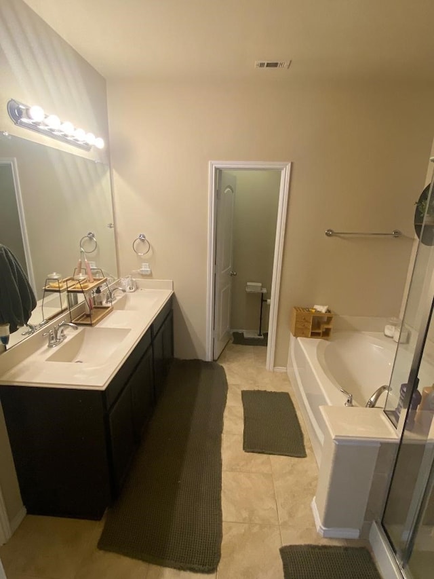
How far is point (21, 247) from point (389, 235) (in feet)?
9.07

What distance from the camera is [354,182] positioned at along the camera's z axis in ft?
8.43

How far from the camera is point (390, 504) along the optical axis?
1490mm

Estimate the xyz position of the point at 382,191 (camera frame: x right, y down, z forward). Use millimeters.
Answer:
(1405, -831, 2568)

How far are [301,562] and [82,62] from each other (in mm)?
3300

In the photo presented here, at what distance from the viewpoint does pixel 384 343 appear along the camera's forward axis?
2.74 metres

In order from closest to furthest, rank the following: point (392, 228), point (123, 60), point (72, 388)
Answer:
point (72, 388) < point (123, 60) < point (392, 228)

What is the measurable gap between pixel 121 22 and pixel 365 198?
2.15m

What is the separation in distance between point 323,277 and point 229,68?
1848mm

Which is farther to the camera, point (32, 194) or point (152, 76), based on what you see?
point (152, 76)

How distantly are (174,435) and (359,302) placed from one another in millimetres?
2015

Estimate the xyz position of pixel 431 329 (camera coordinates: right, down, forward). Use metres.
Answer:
(1.00, 0.19, 1.41)

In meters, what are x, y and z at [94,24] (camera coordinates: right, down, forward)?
(-0.70, -1.52, 1.74)

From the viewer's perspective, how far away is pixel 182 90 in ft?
8.19

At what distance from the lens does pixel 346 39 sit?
1.79 m

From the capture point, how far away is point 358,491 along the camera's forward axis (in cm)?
152

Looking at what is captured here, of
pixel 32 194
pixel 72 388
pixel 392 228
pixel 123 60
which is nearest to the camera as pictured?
pixel 72 388

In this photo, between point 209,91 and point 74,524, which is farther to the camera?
point 209,91

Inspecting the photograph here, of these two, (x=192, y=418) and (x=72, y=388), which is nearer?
(x=72, y=388)

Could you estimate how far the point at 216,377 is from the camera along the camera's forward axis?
2.95 meters

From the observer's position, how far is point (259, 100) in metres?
2.47

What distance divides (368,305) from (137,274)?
223 centimetres

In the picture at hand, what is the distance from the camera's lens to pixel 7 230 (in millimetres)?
1502
